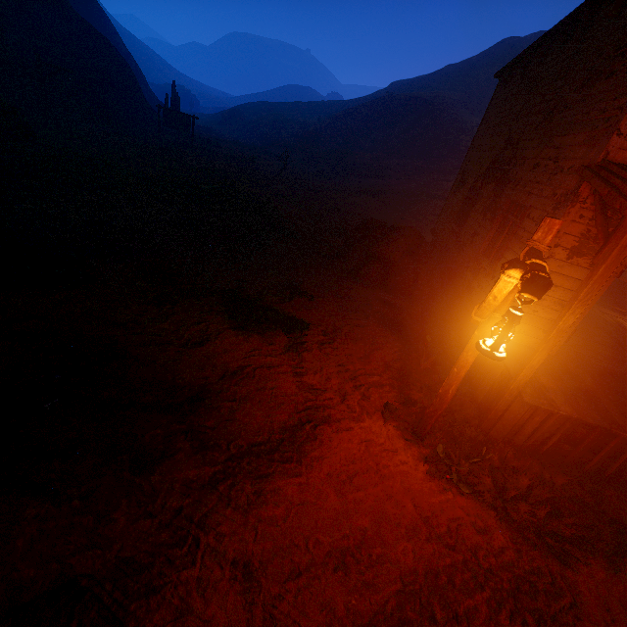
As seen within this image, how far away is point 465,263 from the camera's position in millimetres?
8930

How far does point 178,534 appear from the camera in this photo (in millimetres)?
2975

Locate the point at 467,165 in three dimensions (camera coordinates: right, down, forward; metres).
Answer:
(6.19, -5.96, 12.59)

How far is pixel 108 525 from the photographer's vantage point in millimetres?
2900

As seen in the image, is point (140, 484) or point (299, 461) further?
point (299, 461)

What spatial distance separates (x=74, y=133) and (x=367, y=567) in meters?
23.3

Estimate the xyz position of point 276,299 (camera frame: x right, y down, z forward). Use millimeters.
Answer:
(-869, -336, 7414)

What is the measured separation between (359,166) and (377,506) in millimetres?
32268

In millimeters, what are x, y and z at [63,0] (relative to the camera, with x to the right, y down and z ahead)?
(-19187, -23994, 24031)

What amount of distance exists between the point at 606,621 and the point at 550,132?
26.1ft

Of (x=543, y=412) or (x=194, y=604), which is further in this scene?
(x=543, y=412)

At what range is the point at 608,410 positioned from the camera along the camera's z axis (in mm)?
4898

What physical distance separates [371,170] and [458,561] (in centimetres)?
3129

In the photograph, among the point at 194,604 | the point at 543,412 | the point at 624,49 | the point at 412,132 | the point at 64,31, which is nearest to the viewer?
the point at 194,604

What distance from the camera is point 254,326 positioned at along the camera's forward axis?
614 centimetres

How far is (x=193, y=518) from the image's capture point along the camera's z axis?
3113 millimetres

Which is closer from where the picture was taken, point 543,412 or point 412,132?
point 543,412

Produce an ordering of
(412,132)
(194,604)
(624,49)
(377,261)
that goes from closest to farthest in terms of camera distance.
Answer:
(194,604), (624,49), (377,261), (412,132)

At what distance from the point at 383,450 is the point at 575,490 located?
3.01m

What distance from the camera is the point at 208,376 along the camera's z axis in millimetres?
4777

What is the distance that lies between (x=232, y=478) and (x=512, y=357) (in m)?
5.11

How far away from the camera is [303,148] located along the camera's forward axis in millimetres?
36594

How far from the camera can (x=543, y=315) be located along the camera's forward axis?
5.91 m
